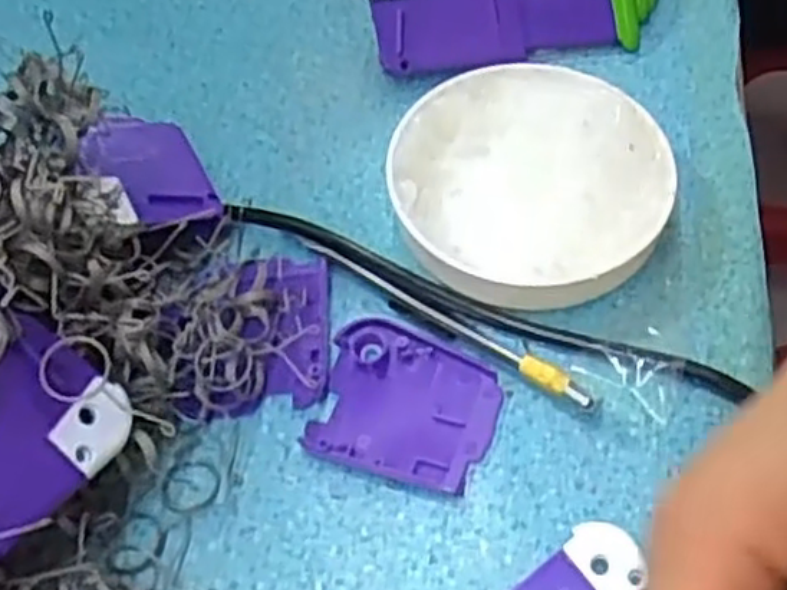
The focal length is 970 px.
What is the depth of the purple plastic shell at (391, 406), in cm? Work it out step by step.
Edge pixels: (330, 375), (495, 432)
Real size ~ 6.0 cm
Size in pixels = sqrt((495 - 330)**2 + (432 - 375)**2) = 175 px
Distance from the camera = focal length * real size / size in pixels = 970 * 6.0 / 175 = 33.3 cm
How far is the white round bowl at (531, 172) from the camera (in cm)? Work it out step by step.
Edge pixels: (385, 185), (678, 185)
Real size ~ 11.3 cm
Size in pixels = 678 - 385 = 293 px
Distance from the camera = focal length * real size / size in pixels = 970 * 11.3 / 293 = 37.4 cm
